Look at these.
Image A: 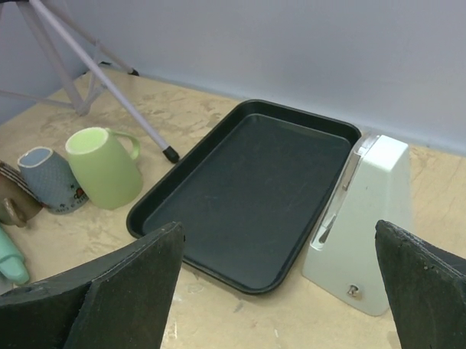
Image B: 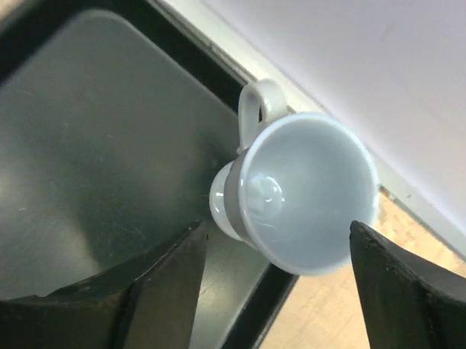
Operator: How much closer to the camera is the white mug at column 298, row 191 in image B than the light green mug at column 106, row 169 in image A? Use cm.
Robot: 23.3
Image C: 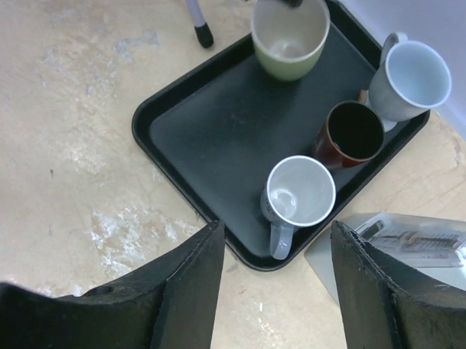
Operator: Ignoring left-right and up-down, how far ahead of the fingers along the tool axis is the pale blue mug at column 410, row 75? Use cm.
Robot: 30.1
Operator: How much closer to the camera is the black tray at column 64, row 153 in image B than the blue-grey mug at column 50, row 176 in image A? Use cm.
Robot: 24.9
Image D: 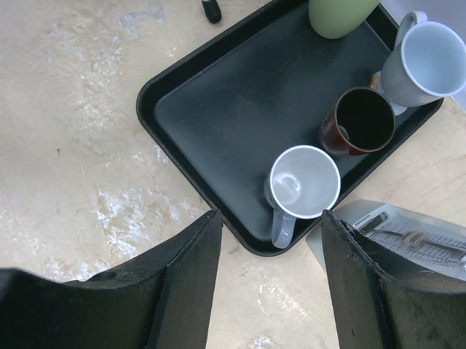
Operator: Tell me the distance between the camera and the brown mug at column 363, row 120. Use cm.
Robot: 35.6
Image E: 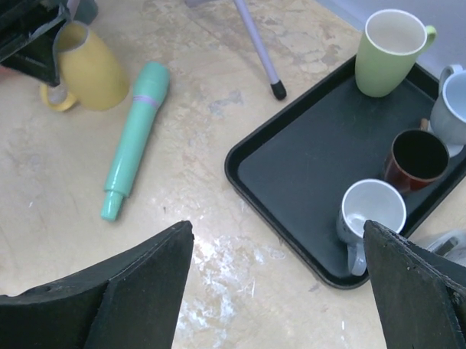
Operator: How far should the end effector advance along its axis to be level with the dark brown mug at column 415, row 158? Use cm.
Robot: 23.2
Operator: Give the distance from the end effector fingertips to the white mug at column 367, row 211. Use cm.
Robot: 28.7
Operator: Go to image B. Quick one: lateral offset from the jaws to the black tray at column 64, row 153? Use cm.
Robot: left by 13.4
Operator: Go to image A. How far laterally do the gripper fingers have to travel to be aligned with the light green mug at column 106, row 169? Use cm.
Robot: left by 23.8
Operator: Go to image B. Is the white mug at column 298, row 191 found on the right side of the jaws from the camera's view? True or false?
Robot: true
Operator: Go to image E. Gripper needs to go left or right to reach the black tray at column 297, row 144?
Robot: right
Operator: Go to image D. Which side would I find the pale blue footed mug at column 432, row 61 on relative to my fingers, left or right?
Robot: right
